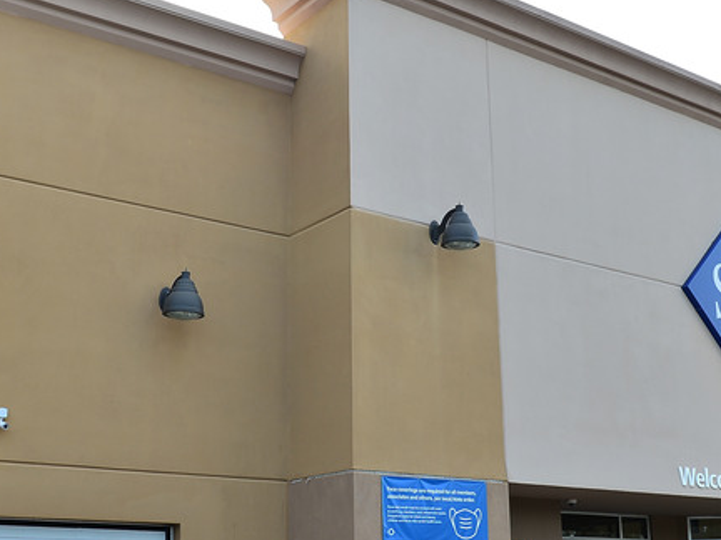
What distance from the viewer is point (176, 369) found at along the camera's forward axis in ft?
50.3

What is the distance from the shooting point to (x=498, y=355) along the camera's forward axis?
1668 cm

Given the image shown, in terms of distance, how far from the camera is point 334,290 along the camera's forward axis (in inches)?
618

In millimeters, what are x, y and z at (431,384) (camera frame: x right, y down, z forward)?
(995, 1607, 15815)

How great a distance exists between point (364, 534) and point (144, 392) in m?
3.47

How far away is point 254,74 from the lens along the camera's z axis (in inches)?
676

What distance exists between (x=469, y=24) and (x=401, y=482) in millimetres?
7221

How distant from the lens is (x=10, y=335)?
46.5 feet

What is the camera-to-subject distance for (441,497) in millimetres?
15409

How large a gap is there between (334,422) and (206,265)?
9.53 ft

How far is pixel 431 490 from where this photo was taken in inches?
604

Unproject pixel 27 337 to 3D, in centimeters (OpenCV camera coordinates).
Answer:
(-420, 86, 1428)

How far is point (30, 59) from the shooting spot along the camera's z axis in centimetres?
1529

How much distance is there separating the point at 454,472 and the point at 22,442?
581cm

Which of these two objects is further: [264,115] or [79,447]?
[264,115]

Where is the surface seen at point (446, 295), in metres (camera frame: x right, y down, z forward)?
(1.24, 0.38, 16.32)

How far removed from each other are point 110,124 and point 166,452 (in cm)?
457

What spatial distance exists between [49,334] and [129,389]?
50.1 inches

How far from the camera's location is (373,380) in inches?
598
